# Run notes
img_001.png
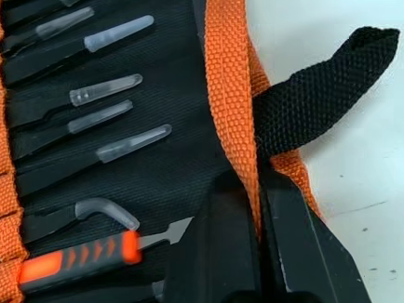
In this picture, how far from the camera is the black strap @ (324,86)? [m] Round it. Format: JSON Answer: {"answer_m": 0.09}
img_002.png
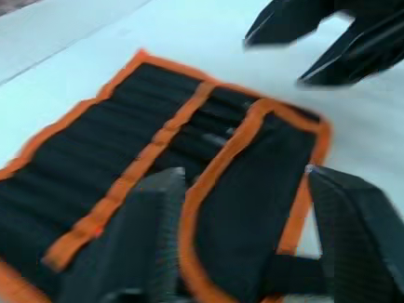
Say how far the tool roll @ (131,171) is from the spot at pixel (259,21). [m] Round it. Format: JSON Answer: {"answer_m": 0.11}
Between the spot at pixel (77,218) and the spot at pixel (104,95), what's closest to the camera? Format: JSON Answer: {"answer": "spot at pixel (77,218)"}
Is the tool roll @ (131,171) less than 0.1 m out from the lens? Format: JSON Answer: {"answer": false}
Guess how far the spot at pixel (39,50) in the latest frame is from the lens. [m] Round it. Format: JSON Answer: {"answer_m": 0.34}
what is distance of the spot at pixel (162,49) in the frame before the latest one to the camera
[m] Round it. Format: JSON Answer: {"answer_m": 0.13}
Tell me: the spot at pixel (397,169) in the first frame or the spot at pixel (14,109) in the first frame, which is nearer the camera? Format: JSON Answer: {"answer": "spot at pixel (397,169) in the first frame"}
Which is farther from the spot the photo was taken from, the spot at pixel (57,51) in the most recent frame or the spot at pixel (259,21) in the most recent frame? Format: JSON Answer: {"answer": "spot at pixel (57,51) in the most recent frame"}
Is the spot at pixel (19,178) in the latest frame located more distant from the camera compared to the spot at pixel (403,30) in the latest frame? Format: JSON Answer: {"answer": true}
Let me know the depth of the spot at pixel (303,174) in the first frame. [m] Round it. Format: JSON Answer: {"answer_m": 0.10}
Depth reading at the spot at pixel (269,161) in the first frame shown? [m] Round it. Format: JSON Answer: {"answer_m": 0.10}
